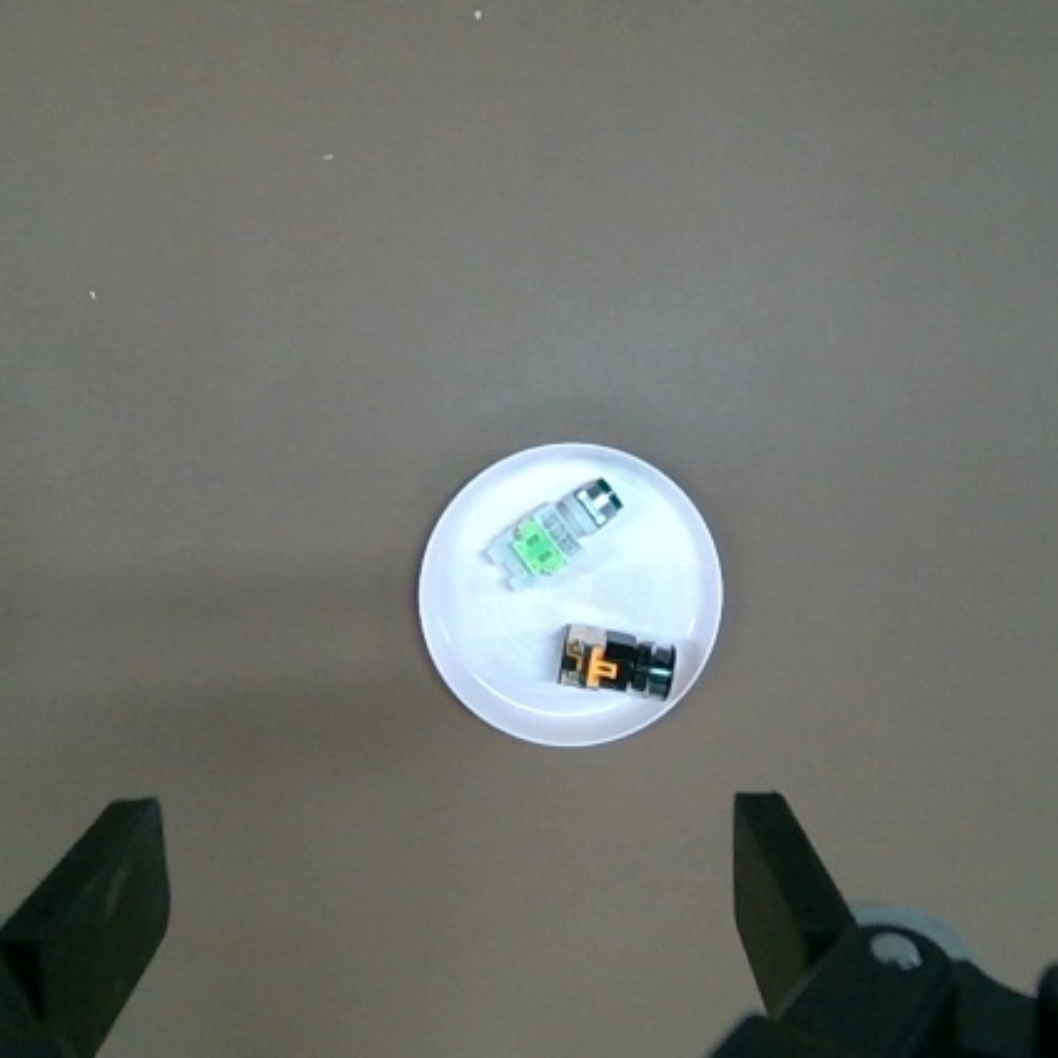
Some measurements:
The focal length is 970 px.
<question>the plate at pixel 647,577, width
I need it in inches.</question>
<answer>approximately 7.3 in</answer>
